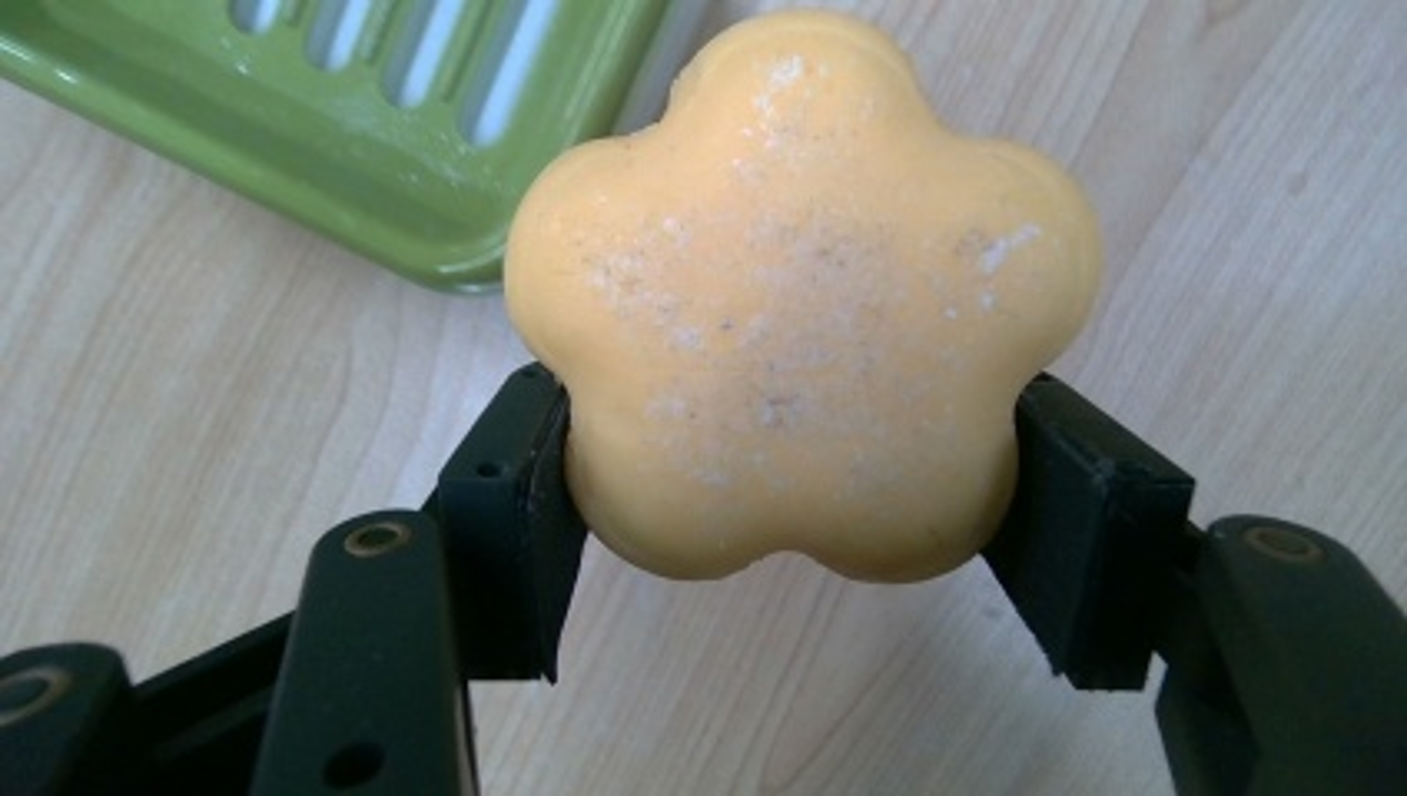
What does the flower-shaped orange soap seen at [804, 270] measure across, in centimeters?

5 cm wide.

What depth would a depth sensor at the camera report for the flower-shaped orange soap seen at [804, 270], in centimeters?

I'd estimate 6 cm.

